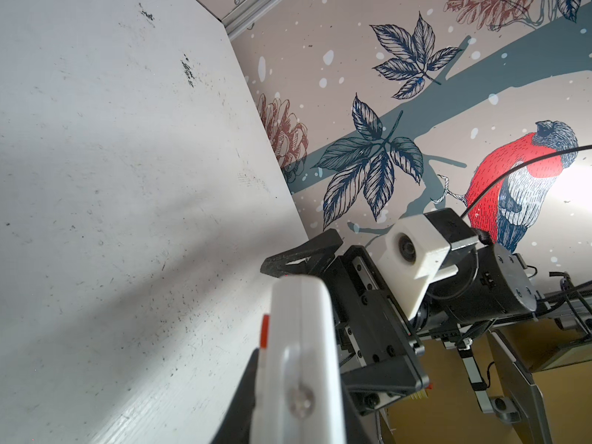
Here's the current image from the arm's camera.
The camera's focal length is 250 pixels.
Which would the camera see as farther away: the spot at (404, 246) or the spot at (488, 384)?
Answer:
The spot at (488, 384), I'd say.
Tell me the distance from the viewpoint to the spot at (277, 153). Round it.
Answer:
About 79 cm.
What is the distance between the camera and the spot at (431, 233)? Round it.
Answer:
Looks like 17 cm.
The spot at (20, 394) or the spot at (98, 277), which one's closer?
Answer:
Looks like the spot at (20, 394).
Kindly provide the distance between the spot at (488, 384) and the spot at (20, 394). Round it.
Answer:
Close to 100 cm.
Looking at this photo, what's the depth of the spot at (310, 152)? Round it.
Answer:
Roughly 76 cm from the viewpoint.
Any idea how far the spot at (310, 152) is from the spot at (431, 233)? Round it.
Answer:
63 cm
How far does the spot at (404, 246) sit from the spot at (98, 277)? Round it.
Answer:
Roughly 25 cm.
